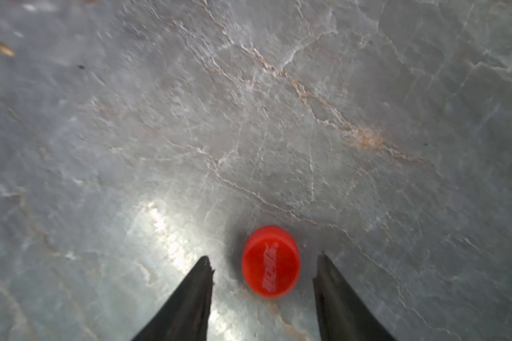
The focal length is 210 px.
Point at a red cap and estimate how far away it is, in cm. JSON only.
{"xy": [271, 260], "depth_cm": 9.7}
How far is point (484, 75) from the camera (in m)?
0.113
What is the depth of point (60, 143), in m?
0.119
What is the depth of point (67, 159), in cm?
11.8
